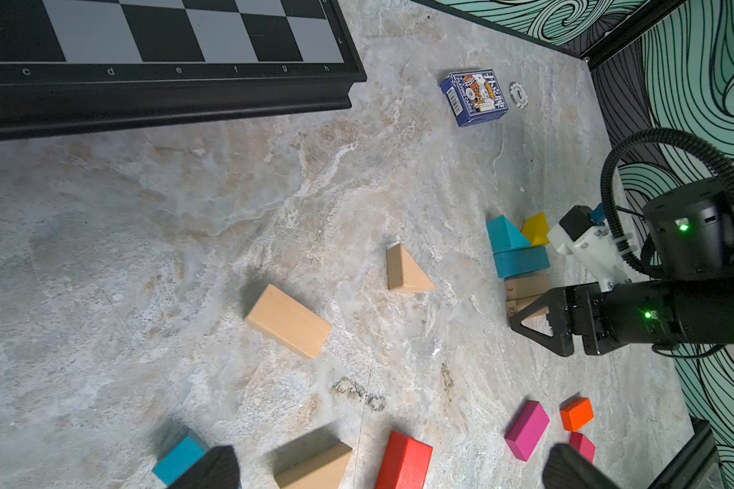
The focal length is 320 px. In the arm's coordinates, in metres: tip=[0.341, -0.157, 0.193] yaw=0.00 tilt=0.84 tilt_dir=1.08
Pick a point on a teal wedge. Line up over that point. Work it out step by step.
Teal wedge: at (504, 231)
Going straight down, the gripper lands at: (281, 400)
Gap right in the image ≈ 0.243 m
Gap up in the image ≈ 0.173 m
Image right, in the arm's axes = (cos(yaw), sin(yaw)) = (cos(0.00), sin(0.00)) = (1.000, 0.000)
Image up, in the arm's axes = (-sin(yaw), cos(yaw)) = (0.000, 1.000)
Move = gap right * image right + gap up * image up = 0.243 * (1.000, 0.000) + 0.173 * (0.000, 1.000) = (0.243, 0.173) m
Goal = tip + move = (0.341, -0.157) + (0.243, 0.173) = (0.584, 0.016) m
Length of the move = sqrt(0.243^2 + 0.173^2) = 0.298 m
Lined up to begin with (within 0.02 m)? 0.298 >= 0.02, so no
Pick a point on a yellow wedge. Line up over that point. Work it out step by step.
Yellow wedge: at (536, 229)
Going straight down, the gripper lands at: (281, 400)
Gap right in the image ≈ 0.301 m
Gap up in the image ≈ 0.186 m
Image right, in the arm's axes = (cos(yaw), sin(yaw)) = (cos(0.00), sin(0.00)) = (1.000, 0.000)
Image up, in the arm's axes = (-sin(yaw), cos(yaw)) = (0.000, 1.000)
Move = gap right * image right + gap up * image up = 0.301 * (1.000, 0.000) + 0.186 * (0.000, 1.000) = (0.301, 0.186) m
Goal = tip + move = (0.341, -0.157) + (0.301, 0.186) = (0.642, 0.029) m
Length of the move = sqrt(0.301^2 + 0.186^2) = 0.354 m
Lined up to begin with (within 0.02 m)? 0.354 >= 0.02, so no
